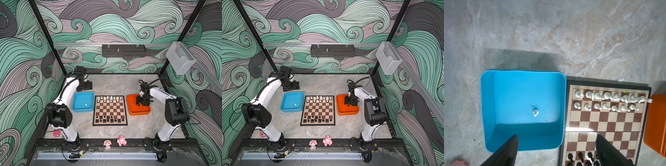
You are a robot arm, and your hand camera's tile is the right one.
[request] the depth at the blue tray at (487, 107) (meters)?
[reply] Roughly 0.222 m.
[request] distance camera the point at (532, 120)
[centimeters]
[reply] Roughly 27.6 cm.
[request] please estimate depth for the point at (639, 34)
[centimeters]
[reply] Roughly 29.0 cm.
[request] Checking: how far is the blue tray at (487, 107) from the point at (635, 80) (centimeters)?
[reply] Roughly 44.0 cm.
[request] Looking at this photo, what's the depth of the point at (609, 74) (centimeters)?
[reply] Roughly 29.2 cm.
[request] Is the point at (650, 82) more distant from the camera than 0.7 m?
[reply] No.
